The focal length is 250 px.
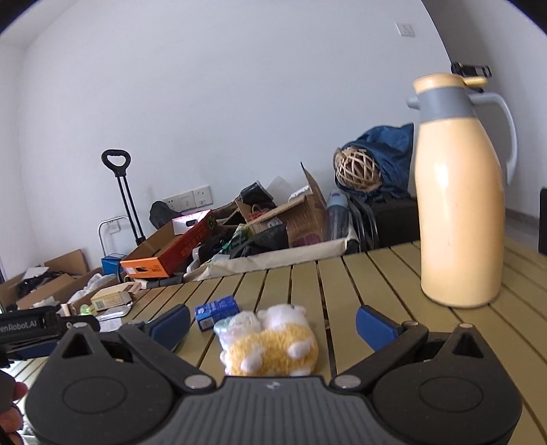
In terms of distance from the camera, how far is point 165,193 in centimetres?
118.1

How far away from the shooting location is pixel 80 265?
1297 millimetres

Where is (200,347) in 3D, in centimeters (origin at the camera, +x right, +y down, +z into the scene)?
(-11.4, 15.5, 35.7)

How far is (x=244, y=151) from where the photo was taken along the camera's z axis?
1.095 meters

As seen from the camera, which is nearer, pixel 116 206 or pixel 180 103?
pixel 180 103

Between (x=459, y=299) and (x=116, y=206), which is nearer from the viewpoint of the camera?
(x=459, y=299)

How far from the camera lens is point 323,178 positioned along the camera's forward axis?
3.584ft

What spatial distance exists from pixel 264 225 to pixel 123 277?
1.809 ft

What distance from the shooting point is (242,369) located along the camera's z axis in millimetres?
237

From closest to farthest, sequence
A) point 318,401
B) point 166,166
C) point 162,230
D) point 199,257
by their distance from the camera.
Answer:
point 318,401
point 199,257
point 162,230
point 166,166

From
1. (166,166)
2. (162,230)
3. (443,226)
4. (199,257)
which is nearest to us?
(443,226)

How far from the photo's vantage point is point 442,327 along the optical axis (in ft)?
0.854

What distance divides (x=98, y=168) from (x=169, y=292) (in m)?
1.084

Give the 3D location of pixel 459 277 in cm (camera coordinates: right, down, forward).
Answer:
(24.3, 4.1, 26.9)

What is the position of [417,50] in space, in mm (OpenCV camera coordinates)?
(736, -1014, 857)

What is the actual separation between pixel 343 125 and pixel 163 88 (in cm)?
91.8

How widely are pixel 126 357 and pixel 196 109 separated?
125.0 centimetres

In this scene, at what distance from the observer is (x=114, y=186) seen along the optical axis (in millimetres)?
1187

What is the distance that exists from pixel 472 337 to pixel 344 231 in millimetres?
647

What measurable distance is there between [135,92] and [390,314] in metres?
1.495

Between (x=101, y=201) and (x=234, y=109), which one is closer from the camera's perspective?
(x=234, y=109)

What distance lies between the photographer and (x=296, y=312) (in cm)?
31.5

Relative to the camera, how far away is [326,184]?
1.099 meters
